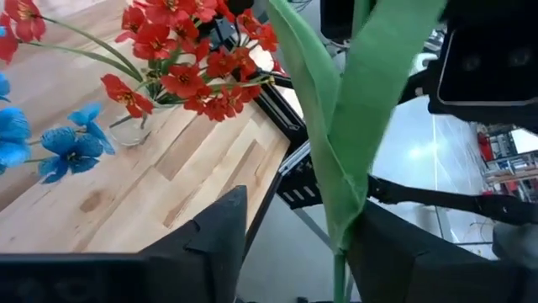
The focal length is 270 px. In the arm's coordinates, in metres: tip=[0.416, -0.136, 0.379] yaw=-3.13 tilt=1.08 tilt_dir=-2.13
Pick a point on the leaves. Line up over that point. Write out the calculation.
Leaves: pixel (341, 244)
Going straight down, the gripper lands at: (72, 266)
Error right in the picture ≈ 0.005 m
Error up in the picture ≈ -0.019 m, ignoring height (the point only appears above the landing spot because of the viewpoint)
Picture right, in the arm's axes = (cos(yaw), sin(yaw)) = (cos(-3.13), sin(-3.13)) = (-1.000, -0.012)
Picture up, in the arm's axes = (-sin(yaw), cos(yaw)) = (0.012, -1.000)
Move = error right · picture right + error up · picture up = 0.005 · (-1.000, -0.012) + (-0.019) · (0.012, -1.000) = (-0.005, 0.019) m
Target = tip + move = (0.416, -0.136) + (-0.005, 0.019) = (0.411, -0.117) m
Distance to move = √((-0.005)² + 0.019²) = 0.01965 m
Lined up before moving (within 0.02 m)? 0.01965 < 0.02, so yes
